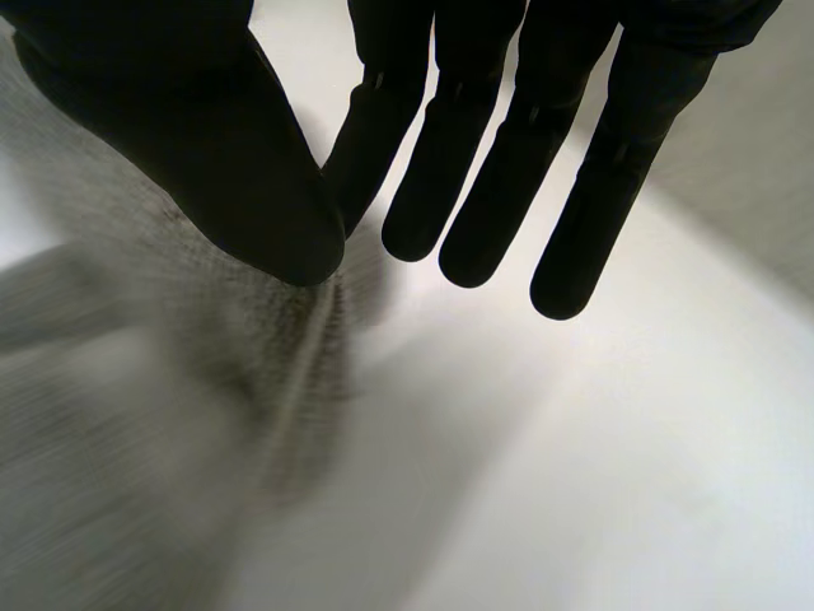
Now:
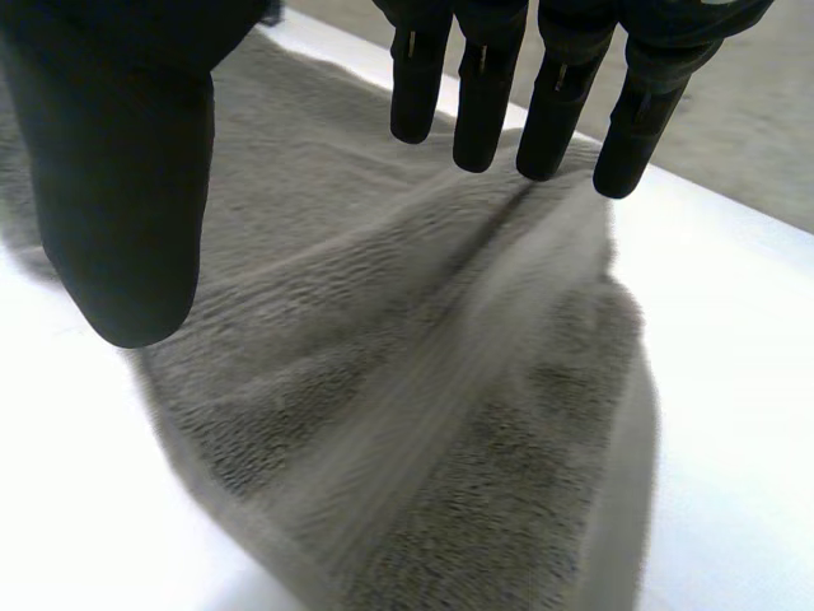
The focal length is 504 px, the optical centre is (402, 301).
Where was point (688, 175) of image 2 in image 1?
[660, 201]
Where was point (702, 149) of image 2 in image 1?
[677, 180]
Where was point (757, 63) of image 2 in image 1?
[743, 107]
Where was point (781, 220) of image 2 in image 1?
[733, 263]
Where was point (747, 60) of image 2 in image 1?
[734, 103]
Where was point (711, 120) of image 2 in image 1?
[691, 154]
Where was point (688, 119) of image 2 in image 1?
[670, 148]
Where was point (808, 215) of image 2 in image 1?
[758, 263]
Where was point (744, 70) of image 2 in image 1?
[730, 112]
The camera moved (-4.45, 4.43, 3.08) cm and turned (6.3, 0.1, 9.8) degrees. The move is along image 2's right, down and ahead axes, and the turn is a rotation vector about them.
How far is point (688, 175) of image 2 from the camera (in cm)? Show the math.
Match in image 1: (660, 201)
Lens distortion: small
With the camera's turn undone = (660, 201) rotated by (-6.3, -0.1, -9.8) degrees = (638, 216)
Disparity in x = 638 − 688 = -50 px
Pixels from centre = 638 − 402 = 236 px
Depth = (focal length × move right − pixels from centre × move ahead) / disparity = (504 × (-4.45) − 236 × 3.08) / (-50) = (-2242.8 − 726.88) / (-50) = -2969.68 / (-50) = 59.4 cm
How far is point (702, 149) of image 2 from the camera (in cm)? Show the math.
Match in image 1: (677, 180)
Lens distortion: small
With the camera's turn undone = (677, 180) rotated by (-6.3, -0.1, -9.8) degrees = (650, 194)
Disparity in x = 650 − 702 = -52 px
Pixels from centre = 650 − 402 = 248 px
Depth = (focal length × move right − pixels from centre × move ahead) / disparity = (504 × (-4.45) − 248 × 3.08) / (-52) = (-2242.8 − 763.84) / (-52) = -3006.64 / (-52) = 57.8 cm
